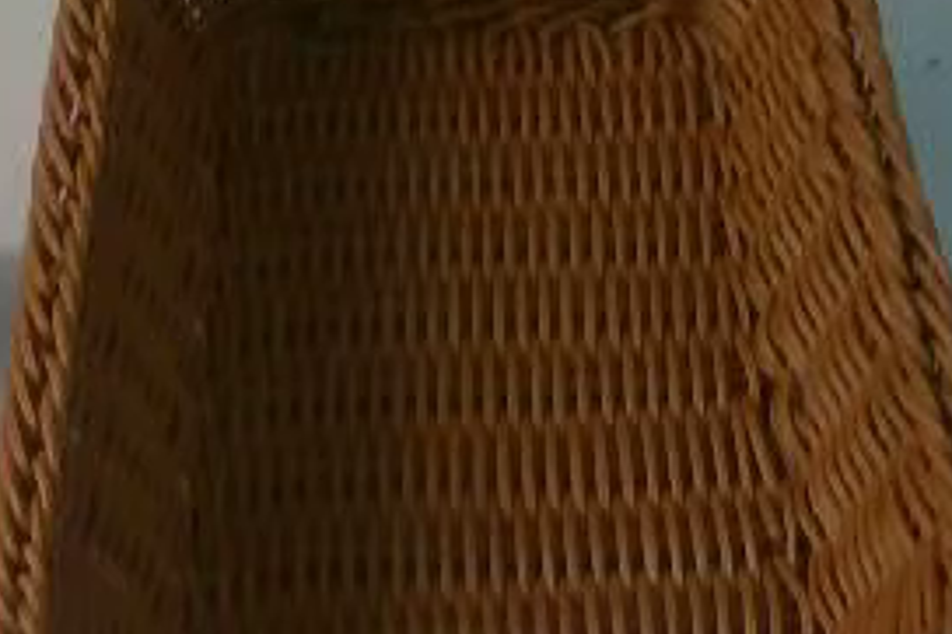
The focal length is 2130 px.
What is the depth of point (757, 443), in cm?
50.3
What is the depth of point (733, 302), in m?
0.534
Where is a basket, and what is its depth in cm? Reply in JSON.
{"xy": [495, 397], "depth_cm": 51.6}
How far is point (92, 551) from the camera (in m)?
0.435
